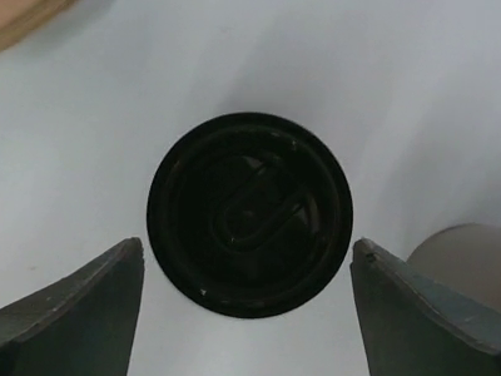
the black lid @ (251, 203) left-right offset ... 2 millimeters to the right.
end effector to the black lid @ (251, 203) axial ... 62 millimeters.
